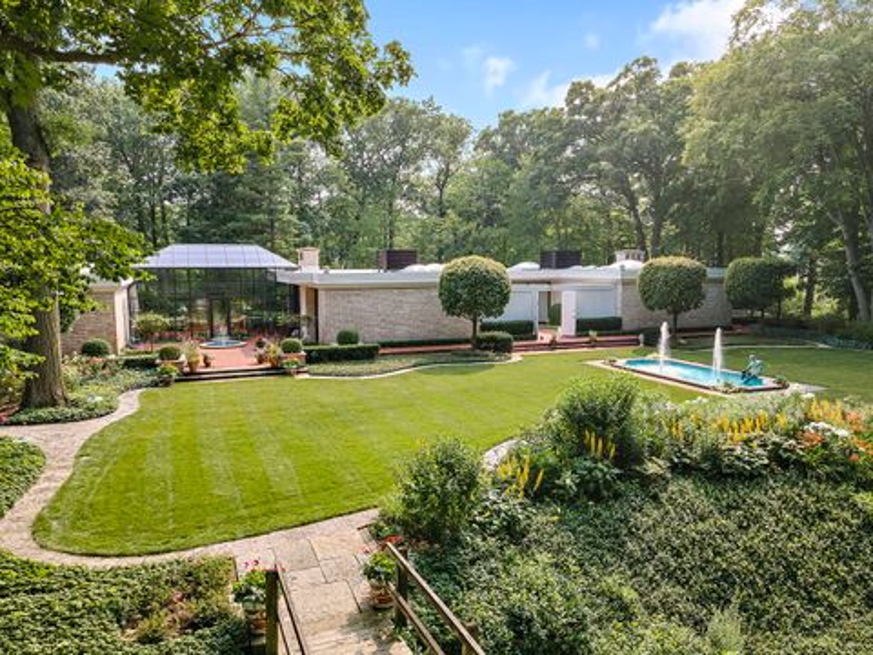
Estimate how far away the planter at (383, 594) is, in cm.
530.9
